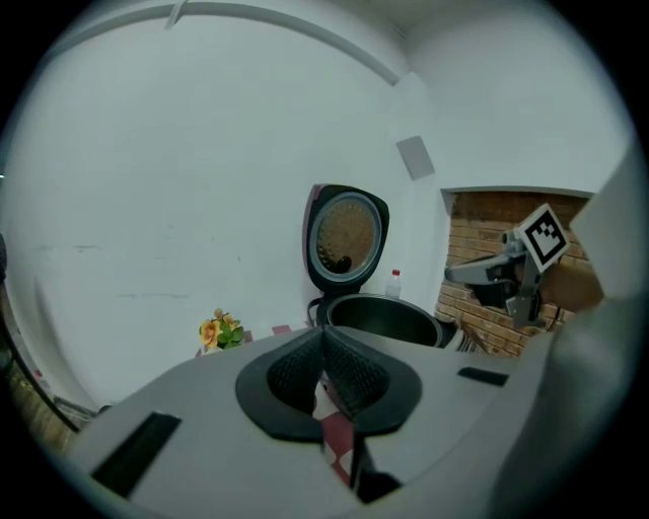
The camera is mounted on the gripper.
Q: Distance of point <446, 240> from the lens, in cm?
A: 75.7
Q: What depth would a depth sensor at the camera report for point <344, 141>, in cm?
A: 52.4
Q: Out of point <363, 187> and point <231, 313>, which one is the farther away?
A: point <363, 187>
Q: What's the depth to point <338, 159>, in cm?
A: 52.7
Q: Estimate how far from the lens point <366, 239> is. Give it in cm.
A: 42.1
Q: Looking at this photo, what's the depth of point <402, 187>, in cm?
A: 72.4
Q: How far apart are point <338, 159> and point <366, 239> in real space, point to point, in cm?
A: 34.5
